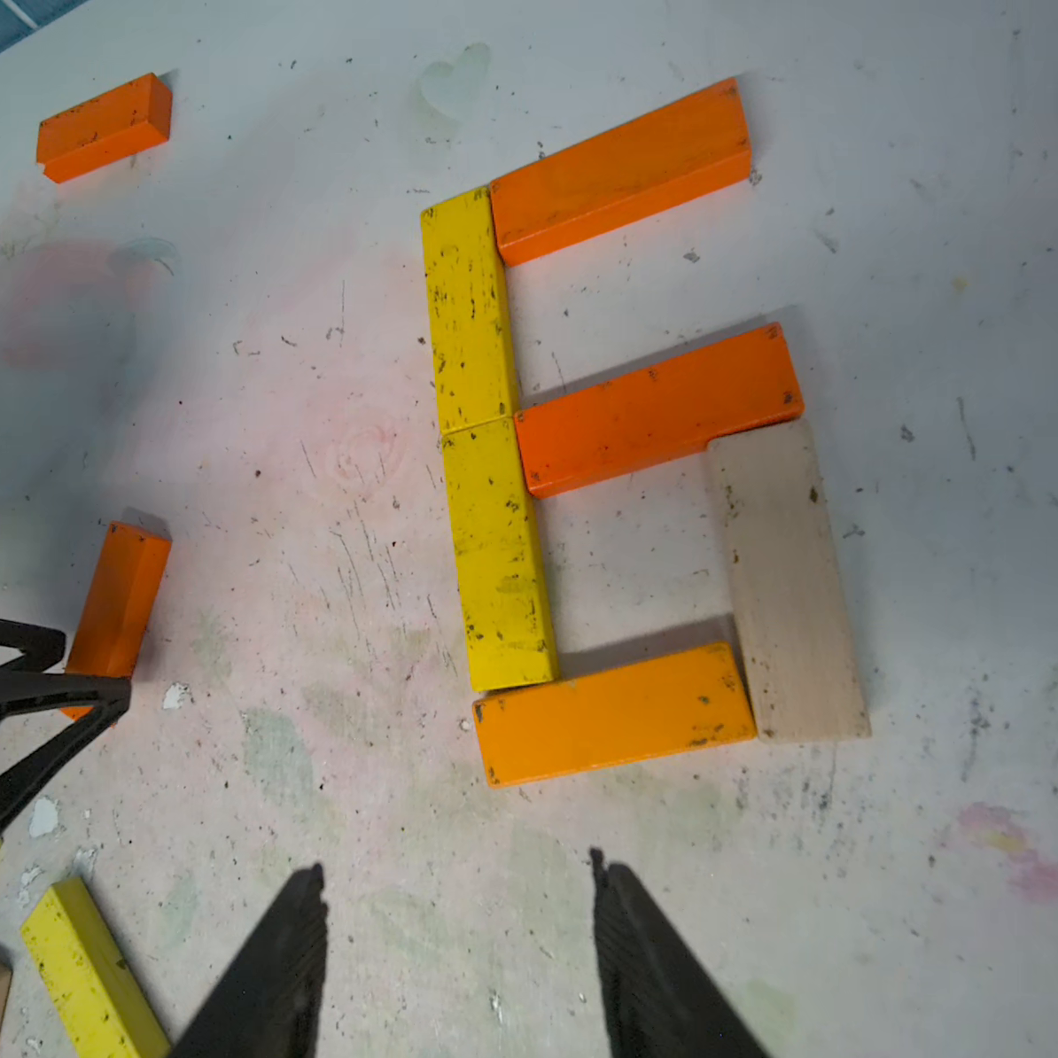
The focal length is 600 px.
Give me the longest visible dimension of the bottom orange block at (664, 706).
[A] 0.148 m [B] 0.086 m
B
From this vantage point, how far off is the tan plank at (765, 470)?
[A] 0.186 m [B] 0.100 m [C] 0.054 m [D] 0.346 m
A
What's the distance to the bottom orange block at (664, 706) from the camera position?
[A] 0.189 m [B] 0.376 m
A
need distance the tan plank at (765, 470) to the bottom orange block at (664, 706)
[A] 0.050 m [B] 0.075 m
B
